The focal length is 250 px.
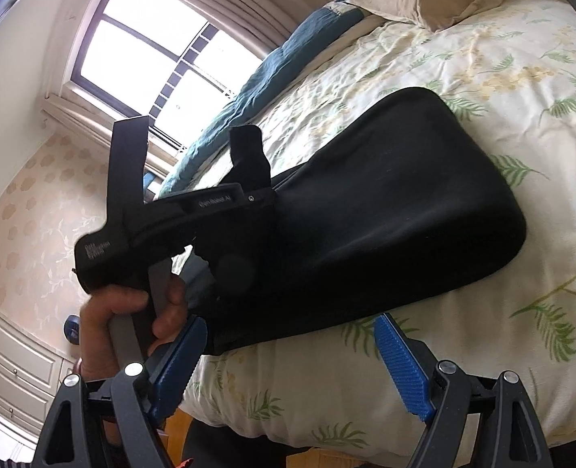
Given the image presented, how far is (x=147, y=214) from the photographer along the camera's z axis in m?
0.119

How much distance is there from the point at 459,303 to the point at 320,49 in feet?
2.536

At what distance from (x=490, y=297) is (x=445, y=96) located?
0.197m

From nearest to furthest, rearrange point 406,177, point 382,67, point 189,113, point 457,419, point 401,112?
point 457,419 < point 406,177 < point 401,112 < point 382,67 < point 189,113

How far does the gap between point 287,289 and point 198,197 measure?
0.081 meters

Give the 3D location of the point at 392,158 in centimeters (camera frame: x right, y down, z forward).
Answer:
(6.8, -5.1, 14.8)

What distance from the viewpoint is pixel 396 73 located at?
28.4cm

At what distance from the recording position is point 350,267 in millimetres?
131

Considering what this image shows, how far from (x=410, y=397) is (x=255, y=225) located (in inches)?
6.35

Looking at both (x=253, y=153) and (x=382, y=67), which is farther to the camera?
(x=382, y=67)

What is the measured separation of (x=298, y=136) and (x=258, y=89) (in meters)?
0.508

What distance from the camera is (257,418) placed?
6.63 inches

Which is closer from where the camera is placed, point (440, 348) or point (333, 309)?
point (440, 348)

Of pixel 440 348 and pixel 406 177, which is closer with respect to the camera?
pixel 440 348

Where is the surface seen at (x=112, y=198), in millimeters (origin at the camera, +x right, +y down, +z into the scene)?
(-101, -22, 116)

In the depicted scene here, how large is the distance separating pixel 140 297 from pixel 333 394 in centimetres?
13.4

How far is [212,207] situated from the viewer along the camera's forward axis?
0.484ft

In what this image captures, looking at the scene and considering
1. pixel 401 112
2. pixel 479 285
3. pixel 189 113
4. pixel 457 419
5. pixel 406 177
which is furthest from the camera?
pixel 189 113

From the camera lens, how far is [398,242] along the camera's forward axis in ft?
0.367

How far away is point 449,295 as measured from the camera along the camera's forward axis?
110 millimetres

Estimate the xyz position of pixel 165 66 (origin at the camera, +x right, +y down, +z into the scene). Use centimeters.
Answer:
(-96.0, -134.6, 145.0)

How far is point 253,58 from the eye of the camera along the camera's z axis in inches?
53.46

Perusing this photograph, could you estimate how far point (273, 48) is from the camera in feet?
3.842
